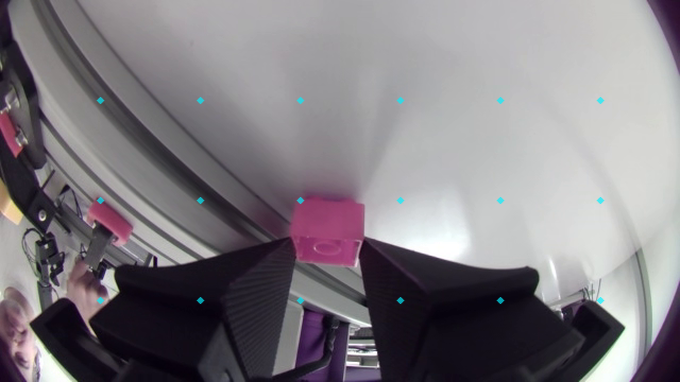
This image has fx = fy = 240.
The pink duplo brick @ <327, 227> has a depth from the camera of 0.096 m.
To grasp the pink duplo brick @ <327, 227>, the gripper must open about 0.029 m.
